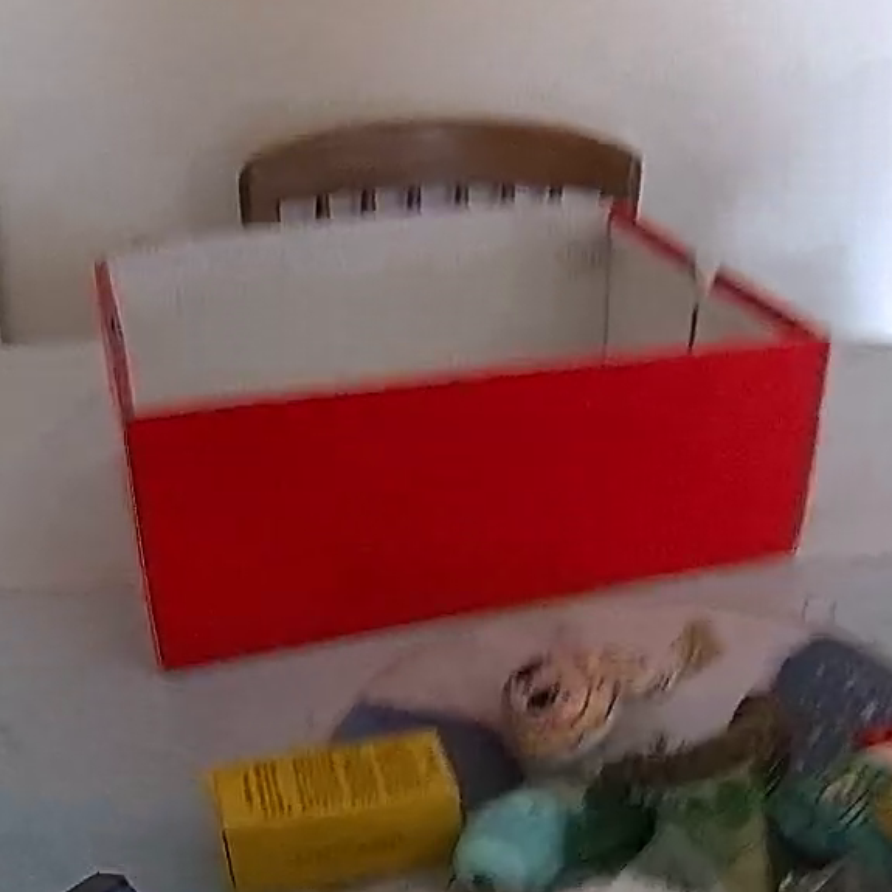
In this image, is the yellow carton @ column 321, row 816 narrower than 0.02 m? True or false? false
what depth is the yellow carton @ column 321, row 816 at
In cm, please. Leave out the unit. 32.9
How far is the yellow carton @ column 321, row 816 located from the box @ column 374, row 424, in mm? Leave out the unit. 144
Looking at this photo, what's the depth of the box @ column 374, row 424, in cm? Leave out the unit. 40.2
